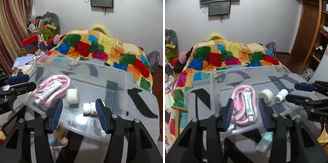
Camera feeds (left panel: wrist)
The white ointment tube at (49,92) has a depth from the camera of 7.4 inches.
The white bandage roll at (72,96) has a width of 1.1 inches.
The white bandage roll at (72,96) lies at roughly 6.9 inches from the camera.
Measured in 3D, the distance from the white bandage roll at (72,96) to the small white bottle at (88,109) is 1.8 inches.
